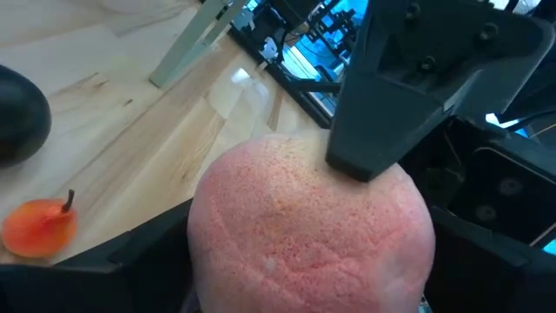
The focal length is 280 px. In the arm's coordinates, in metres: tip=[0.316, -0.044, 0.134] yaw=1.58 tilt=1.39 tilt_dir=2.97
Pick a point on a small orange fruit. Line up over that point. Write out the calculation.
Small orange fruit: at (39, 226)
Where the gripper would land: (305, 208)
Error right in the image ~ -0.071 m
Error up in the image ~ 0.019 m, after correcting for the viewing angle (in raw pixels, the point is below the landing spot)
Image right, in the arm's axes = (cos(yaw), sin(yaw)) = (cos(1.58), sin(1.58)) = (-0.009, 1.000)
Image up, in the arm's axes = (-sin(yaw), cos(yaw)) = (-1.000, -0.009)
Move = error right * image right + error up * image up = -0.071 * (-0.009, 1.000) + 0.019 * (-1.000, -0.009) = (-0.018, -0.071) m
Target = tip + move = (0.316, -0.044) + (-0.018, -0.071) = (0.298, -0.115) m
Length of the move = sqrt((-0.018)**2 + (-0.071)**2) = 0.073 m
Already lined up (within 0.02 m)? 0.073 >= 0.02, so no
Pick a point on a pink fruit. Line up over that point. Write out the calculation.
Pink fruit: at (311, 242)
Where the gripper would land: (305, 208)
Error right in the image ~ -0.020 m, after correcting for the viewing angle (in raw pixels, the point is right of the landing spot)
Error up in the image ~ -0.037 m
Image right, in the arm's axes = (cos(yaw), sin(yaw)) = (cos(1.58), sin(1.58)) = (-0.009, 1.000)
Image up, in the arm's axes = (-sin(yaw), cos(yaw)) = (-1.000, -0.009)
Move = error right * image right + error up * image up = -0.020 * (-0.009, 1.000) + (-0.037) * (-1.000, -0.009) = (0.037, -0.020) m
Target = tip + move = (0.316, -0.044) + (0.037, -0.020) = (0.353, -0.064) m
Length of the move = sqrt(0.037**2 + (-0.020)**2) = 0.042 m
Already lined up (within 0.02 m)? 0.042 >= 0.02, so no
